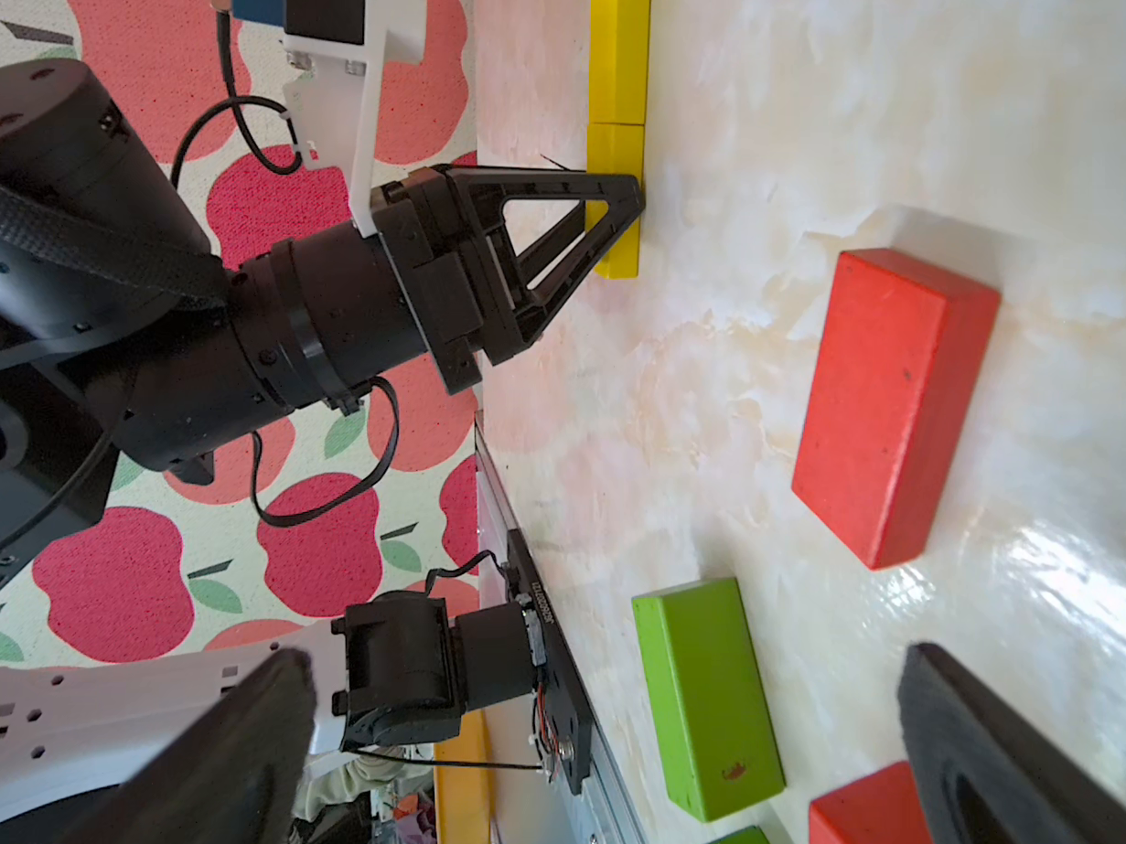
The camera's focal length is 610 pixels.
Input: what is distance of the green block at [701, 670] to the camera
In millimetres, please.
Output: 198
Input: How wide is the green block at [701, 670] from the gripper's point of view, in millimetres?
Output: 38
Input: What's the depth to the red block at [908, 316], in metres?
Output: 0.120
